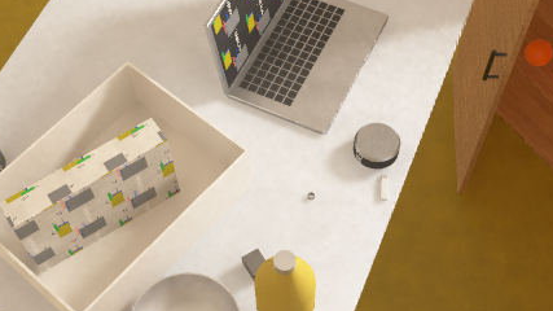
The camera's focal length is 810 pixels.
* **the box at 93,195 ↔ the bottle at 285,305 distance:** 1.3 feet.
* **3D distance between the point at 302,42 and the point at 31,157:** 1.9 feet.
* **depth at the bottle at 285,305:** 3.7 feet.
